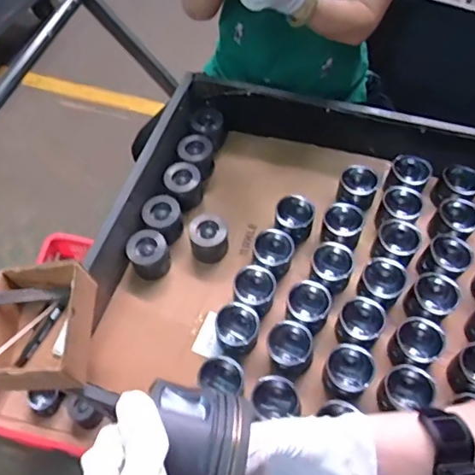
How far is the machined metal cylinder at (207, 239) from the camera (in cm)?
109.2
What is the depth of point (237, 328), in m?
0.955
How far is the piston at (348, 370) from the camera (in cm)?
92.2
